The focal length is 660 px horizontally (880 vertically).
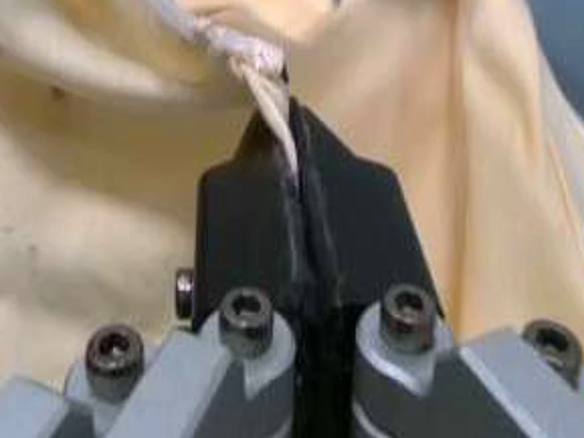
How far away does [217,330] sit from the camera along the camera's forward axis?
0.093m

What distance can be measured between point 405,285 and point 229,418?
3.4cm

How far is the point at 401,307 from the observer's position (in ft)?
0.320

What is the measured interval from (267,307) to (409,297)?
0.068 feet

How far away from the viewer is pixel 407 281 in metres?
0.103

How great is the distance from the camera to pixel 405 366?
0.091 m

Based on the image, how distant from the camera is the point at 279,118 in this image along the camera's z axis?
0.134m

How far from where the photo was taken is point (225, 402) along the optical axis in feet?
0.260

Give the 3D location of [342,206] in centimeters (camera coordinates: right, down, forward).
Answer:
(0.8, -0.2, 11.4)

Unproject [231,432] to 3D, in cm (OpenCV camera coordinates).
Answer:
(-0.8, 2.0, 8.2)

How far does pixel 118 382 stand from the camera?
8.4 centimetres

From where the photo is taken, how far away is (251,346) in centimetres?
9.1

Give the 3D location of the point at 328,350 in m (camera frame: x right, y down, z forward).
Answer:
(0.005, 0.014, 0.100)

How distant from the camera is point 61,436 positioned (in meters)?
0.073
